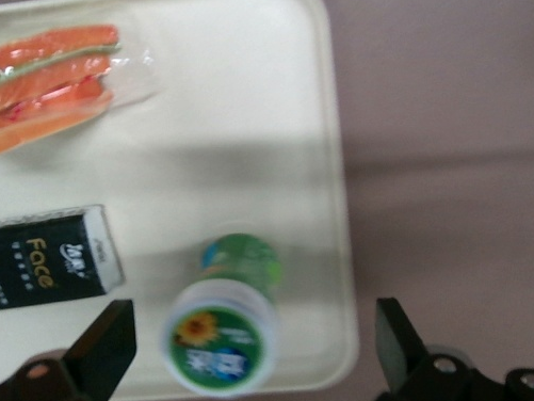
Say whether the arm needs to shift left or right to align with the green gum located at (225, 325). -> Left.
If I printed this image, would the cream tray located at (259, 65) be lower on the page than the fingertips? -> Nope.
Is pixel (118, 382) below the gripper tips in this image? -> Yep.
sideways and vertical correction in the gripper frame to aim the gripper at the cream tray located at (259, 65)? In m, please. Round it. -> Left by 0.01 m, then up by 0.10 m.
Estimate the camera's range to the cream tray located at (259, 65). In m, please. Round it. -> 0.25 m.
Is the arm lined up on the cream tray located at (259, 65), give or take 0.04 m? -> Nope.
